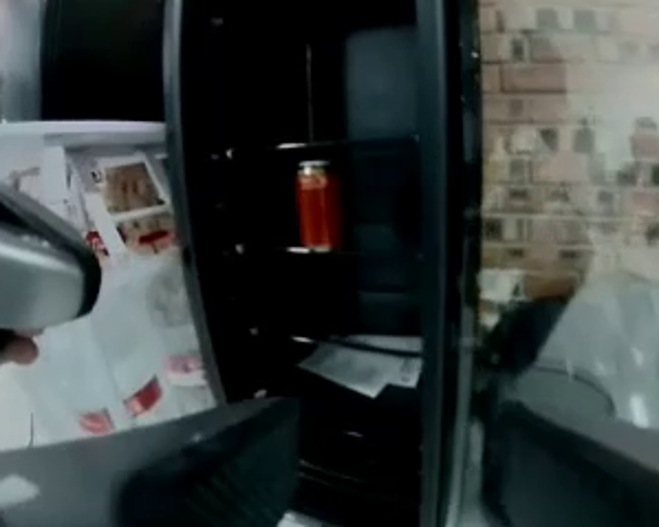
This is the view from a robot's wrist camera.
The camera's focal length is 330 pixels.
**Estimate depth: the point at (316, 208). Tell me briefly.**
434 mm, roughly.

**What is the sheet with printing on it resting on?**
A shelf in the black cabinet

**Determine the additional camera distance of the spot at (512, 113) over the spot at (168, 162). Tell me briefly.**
Looks like 104 mm.

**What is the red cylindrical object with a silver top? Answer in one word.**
Can

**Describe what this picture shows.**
A gripper's dark jaws are in front of an open, narrow black cabinet with a red can on one shelf and a paper on a lower one, with clear plastic packaging to the left and a brick-patterned surface to the right.

